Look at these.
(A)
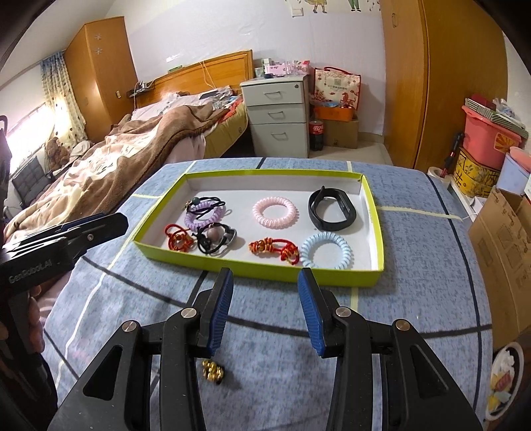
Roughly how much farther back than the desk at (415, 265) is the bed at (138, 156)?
20.6 in

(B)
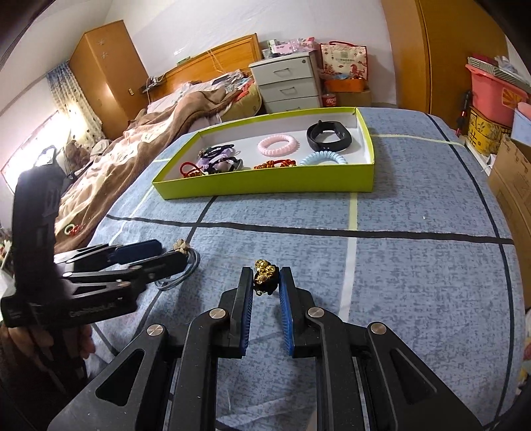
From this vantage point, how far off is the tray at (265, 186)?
7.9 in

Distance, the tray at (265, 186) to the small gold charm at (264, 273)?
4.4 in

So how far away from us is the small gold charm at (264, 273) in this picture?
4.3 in

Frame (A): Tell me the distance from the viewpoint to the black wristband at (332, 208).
9.7 in

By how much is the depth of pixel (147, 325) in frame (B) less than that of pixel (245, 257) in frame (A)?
2.9 in

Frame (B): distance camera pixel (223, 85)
48.2 in

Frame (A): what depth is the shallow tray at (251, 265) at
6.9 in

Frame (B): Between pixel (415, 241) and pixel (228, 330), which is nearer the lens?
pixel (228, 330)

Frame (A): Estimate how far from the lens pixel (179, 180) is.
11.9 in

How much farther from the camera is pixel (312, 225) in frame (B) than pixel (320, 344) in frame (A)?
4.0 in

